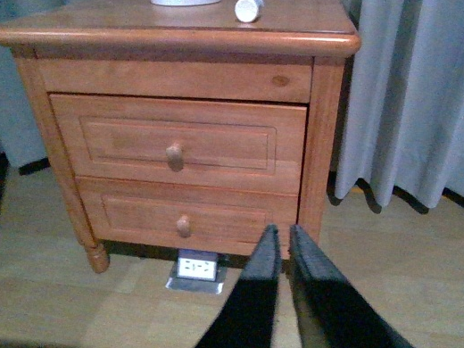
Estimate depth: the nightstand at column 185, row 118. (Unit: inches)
About 20.3 in

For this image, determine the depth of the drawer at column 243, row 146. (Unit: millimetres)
About 527 mm

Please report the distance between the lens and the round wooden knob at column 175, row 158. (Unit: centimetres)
About 54.5 cm

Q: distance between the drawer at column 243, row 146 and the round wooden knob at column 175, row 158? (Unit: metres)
About 0.107 m

